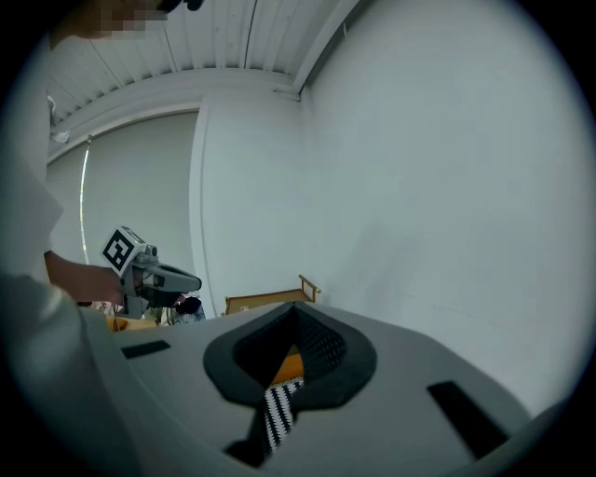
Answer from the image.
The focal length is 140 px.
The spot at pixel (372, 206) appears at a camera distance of 0.68 m.
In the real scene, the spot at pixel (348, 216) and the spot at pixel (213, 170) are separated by 1.38 m, point to point.
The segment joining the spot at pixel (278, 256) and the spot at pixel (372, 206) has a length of 1.09 m.
